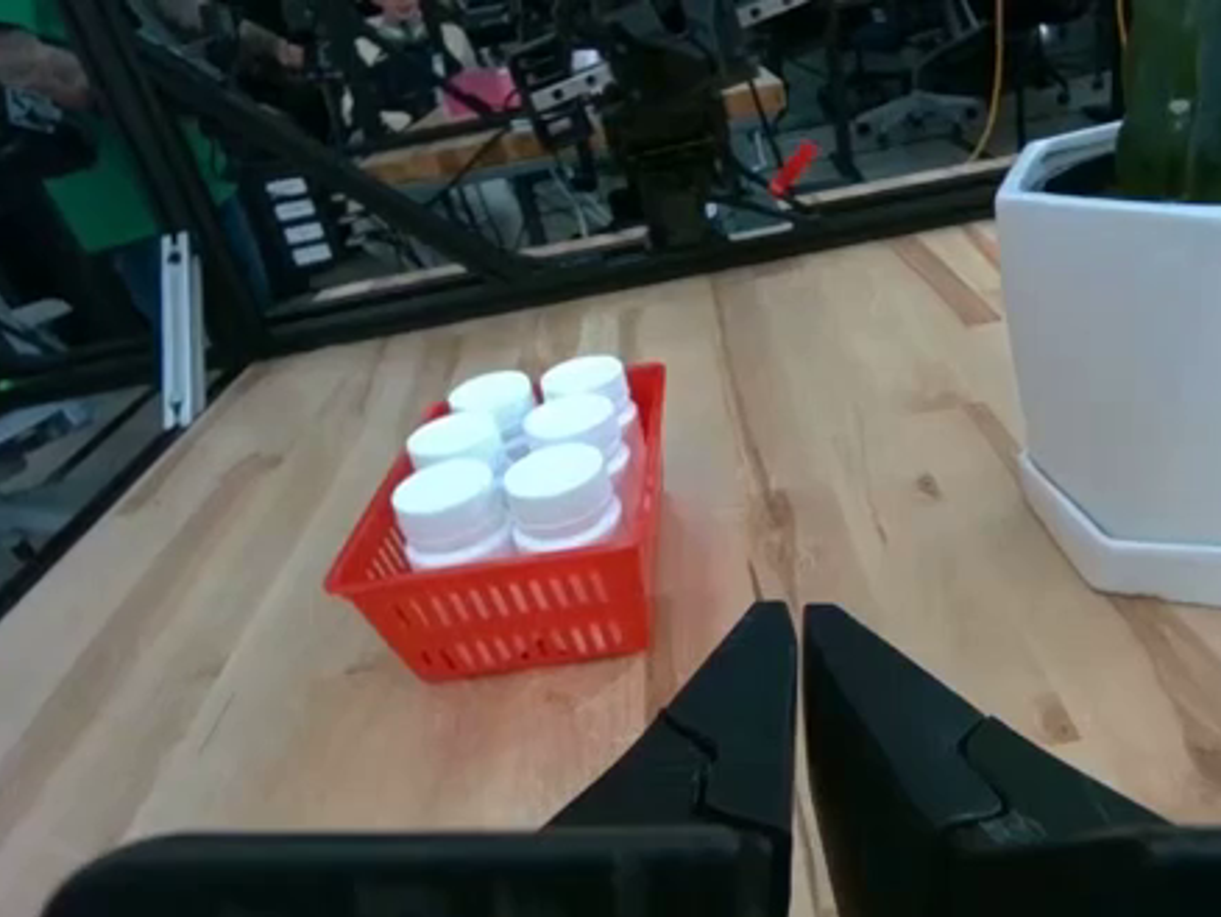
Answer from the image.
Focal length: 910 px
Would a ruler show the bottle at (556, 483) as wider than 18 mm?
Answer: Yes.
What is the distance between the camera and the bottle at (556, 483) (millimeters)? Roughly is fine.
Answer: 305 mm.
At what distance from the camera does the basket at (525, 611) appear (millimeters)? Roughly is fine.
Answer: 315 mm.
